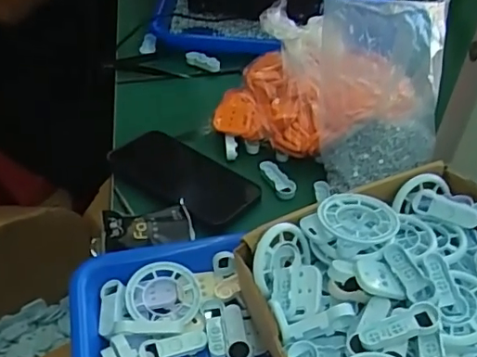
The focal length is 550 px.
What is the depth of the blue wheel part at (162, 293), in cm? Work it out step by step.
Opposite edges: (124, 293), (200, 293)
Real size ≈ 6.0 cm
Apparent size = 200 − 124 = 76 px
Distance from the camera = focal length × real size ÷ apparent size = 550 × 6.0 ÷ 76 = 43.4 cm
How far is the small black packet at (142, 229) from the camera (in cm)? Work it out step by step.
Opposite edges: (102, 233), (192, 220)
Real size ≈ 7.7 cm
Apparent size = √((192 − 102)² + (233 − 220)²) = 91 px
Distance from the camera = focal length × real size ÷ apparent size = 550 × 7.7 ÷ 91 = 46.5 cm
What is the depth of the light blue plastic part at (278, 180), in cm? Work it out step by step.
Opposite edges: (259, 163), (293, 197)
Real size ≈ 4.8 cm
Apparent size = √((293 − 259)² + (197 − 163)²) = 48 px
Distance from the camera = focal length × real size ÷ apparent size = 550 × 4.8 ÷ 48 = 55.0 cm
